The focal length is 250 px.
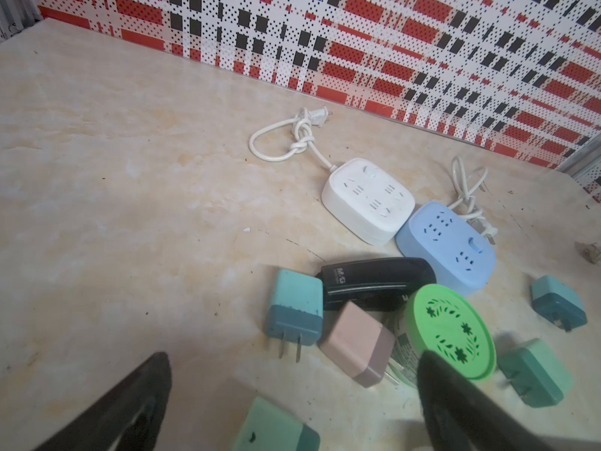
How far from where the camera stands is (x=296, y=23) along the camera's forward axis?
17.49 inches

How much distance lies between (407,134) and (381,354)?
1.436 feet

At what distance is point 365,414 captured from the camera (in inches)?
7.32

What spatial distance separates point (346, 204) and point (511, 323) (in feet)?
0.733

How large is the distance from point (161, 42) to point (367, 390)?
575mm

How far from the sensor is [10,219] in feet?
0.624

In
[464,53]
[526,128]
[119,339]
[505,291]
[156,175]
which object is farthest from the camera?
[526,128]

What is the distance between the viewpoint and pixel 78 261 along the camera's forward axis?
0.188 meters

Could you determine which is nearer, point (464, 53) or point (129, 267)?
point (129, 267)

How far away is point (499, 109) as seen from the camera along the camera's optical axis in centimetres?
59.1

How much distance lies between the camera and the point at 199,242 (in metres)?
0.229

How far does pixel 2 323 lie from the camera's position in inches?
6.07

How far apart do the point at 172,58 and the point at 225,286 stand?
389 millimetres

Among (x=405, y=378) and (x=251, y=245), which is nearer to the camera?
(x=405, y=378)

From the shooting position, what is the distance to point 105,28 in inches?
16.46

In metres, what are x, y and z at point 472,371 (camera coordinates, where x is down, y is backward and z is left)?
(0.094, -0.179, -0.119)

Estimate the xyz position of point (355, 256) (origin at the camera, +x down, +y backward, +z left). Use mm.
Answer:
(31, -278, -60)
